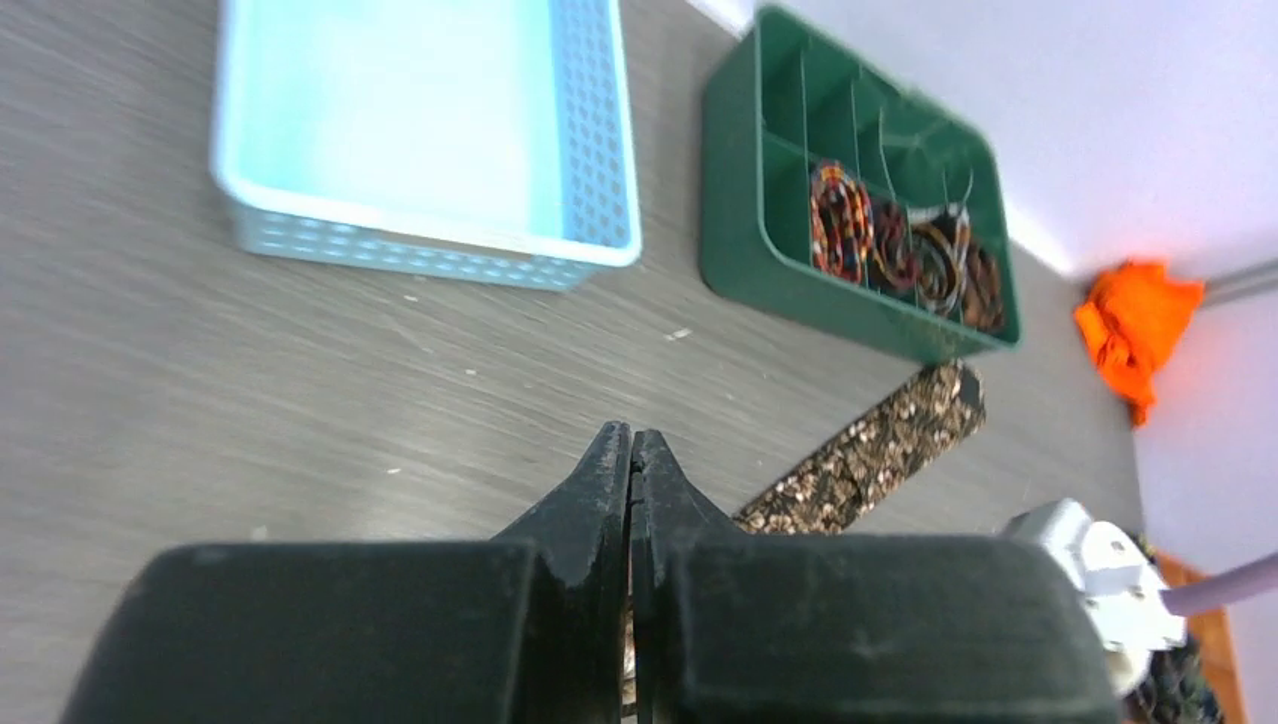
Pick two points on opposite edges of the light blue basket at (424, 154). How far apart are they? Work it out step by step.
Real size ≈ 21.6 cm
Edge pixels: (211, 145), (630, 145)
Size in the image = 630 - 211 = 419 px
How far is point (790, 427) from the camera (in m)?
0.511
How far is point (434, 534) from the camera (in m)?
0.355
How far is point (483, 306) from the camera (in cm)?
40.5
